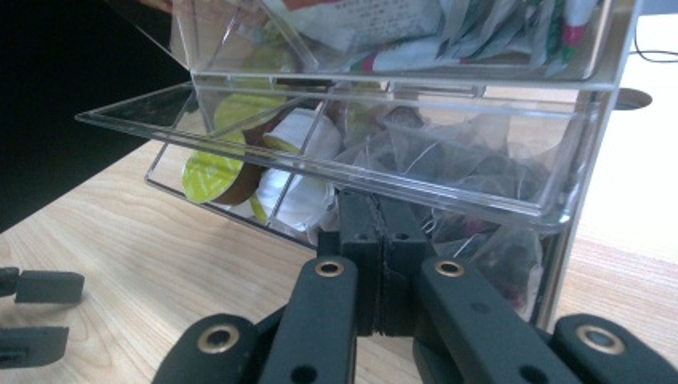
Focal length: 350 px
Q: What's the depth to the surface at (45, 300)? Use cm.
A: 27
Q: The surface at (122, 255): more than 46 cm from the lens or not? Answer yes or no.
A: no
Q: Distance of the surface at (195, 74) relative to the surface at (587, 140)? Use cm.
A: 25
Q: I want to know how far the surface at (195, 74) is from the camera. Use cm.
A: 26
